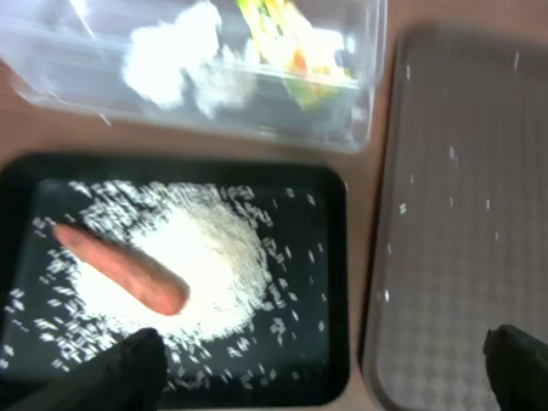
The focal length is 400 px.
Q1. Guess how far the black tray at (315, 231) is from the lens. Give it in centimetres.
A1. Maybe 35.7 centimetres.

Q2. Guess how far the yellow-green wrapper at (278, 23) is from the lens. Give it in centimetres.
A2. Maybe 36.7 centimetres.

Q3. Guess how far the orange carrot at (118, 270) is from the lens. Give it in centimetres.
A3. Maybe 30.2 centimetres.

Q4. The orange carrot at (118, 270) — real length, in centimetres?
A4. Around 12.3 centimetres long.

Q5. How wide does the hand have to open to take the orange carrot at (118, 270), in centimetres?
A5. Maybe 3.2 centimetres.

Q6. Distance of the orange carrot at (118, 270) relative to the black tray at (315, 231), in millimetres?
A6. About 162 millimetres, straight-line.

